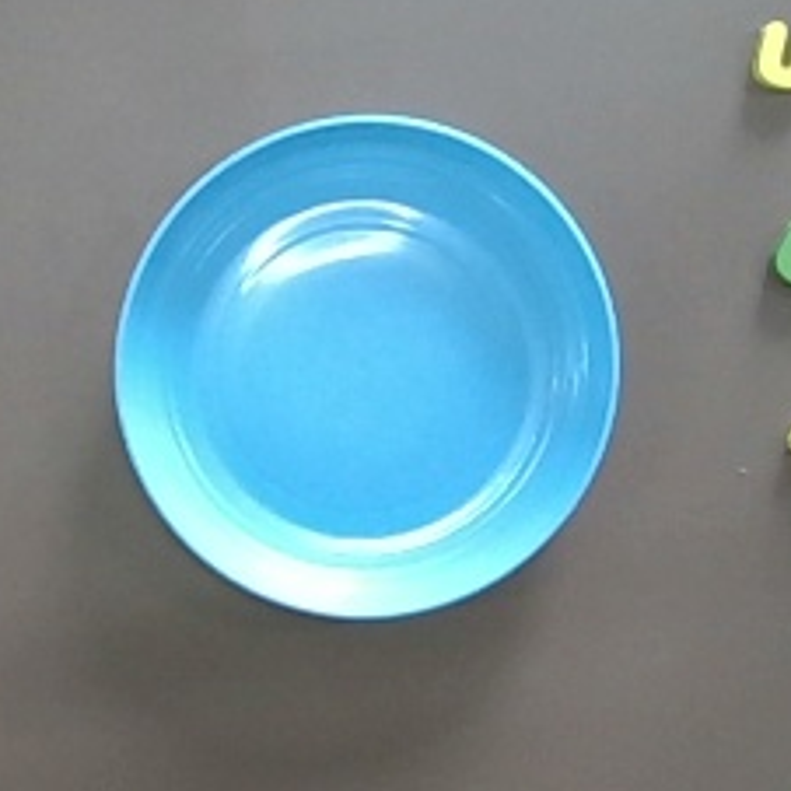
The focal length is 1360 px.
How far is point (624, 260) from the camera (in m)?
0.550
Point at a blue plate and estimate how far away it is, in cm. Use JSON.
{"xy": [369, 341], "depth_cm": 54.9}
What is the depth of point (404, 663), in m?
0.569
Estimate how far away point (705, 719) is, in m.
0.569
